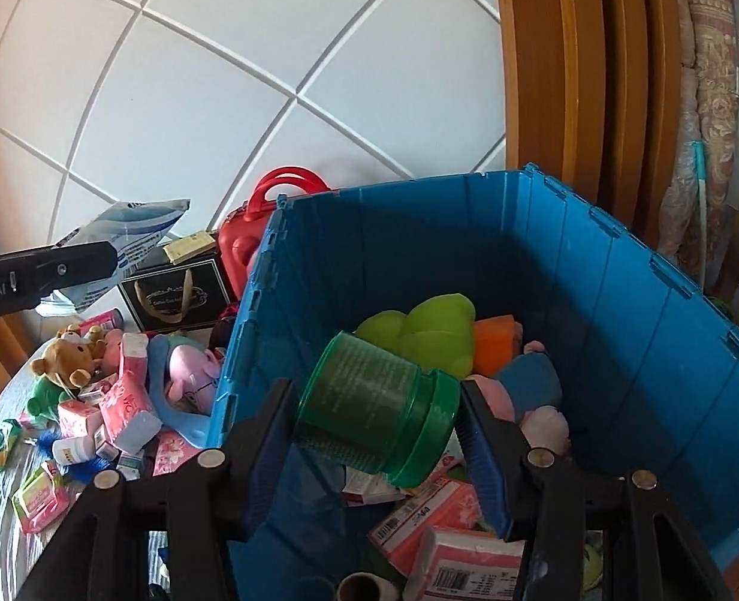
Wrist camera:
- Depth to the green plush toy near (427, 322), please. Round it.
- Estimated at 48 cm.
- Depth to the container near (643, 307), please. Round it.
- Estimated at 30 cm.
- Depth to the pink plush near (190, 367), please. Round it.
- Estimated at 53 cm.
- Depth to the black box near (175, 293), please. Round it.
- Estimated at 72 cm.
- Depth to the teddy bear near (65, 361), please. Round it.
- Estimated at 53 cm.
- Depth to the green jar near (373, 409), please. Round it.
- Estimated at 10 cm.
